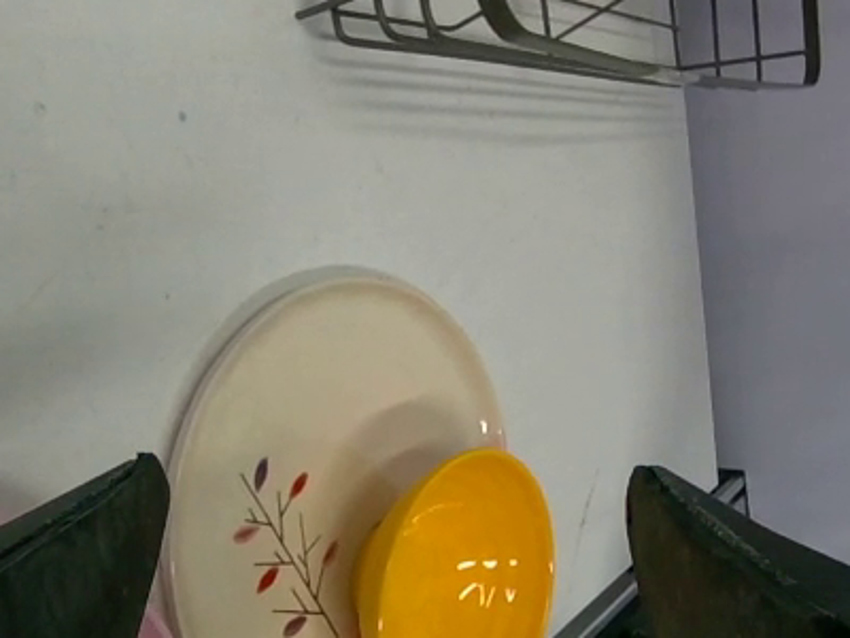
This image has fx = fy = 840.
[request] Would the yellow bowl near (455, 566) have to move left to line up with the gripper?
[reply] yes
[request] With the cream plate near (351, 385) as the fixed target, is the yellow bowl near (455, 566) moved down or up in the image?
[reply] up
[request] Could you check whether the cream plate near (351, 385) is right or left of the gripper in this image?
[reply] left
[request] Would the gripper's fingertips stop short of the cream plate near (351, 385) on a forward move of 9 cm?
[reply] yes
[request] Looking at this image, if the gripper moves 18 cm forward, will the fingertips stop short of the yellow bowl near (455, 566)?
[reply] no
